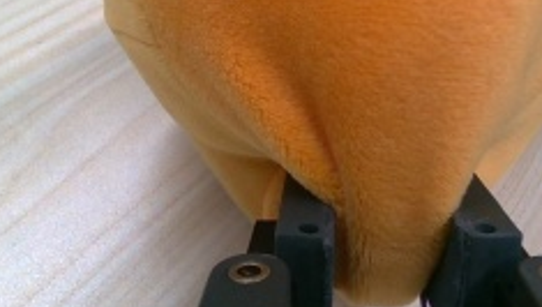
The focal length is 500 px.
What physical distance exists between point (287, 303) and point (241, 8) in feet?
0.136

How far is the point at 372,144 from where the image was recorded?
0.245ft

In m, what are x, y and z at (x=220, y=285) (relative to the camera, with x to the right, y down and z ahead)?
(-0.007, 0.018, 0.069)

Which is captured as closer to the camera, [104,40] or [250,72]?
[250,72]

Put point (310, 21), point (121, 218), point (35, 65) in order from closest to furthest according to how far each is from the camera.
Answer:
point (310, 21)
point (121, 218)
point (35, 65)

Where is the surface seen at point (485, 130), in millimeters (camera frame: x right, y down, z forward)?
(33, -4, 74)

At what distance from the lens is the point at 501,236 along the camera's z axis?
0.236 ft

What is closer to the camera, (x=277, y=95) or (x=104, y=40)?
(x=277, y=95)

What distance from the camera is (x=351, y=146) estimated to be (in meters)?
0.076

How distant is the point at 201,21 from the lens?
0.249 ft

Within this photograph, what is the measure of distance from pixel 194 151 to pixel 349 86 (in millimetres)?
92

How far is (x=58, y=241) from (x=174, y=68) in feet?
0.237

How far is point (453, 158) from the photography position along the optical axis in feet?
0.243

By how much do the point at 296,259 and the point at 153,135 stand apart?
93 millimetres

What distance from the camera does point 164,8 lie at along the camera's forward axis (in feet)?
0.252

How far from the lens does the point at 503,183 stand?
16.2 cm

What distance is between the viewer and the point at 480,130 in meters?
0.073

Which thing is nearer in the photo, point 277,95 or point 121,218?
point 277,95

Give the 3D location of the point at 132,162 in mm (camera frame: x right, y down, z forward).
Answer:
(-40, 3, 151)

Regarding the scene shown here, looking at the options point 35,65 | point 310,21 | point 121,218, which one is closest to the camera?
point 310,21

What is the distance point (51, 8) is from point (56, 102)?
0.045 m

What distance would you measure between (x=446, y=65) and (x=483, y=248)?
0.028 m

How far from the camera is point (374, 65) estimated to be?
69 mm
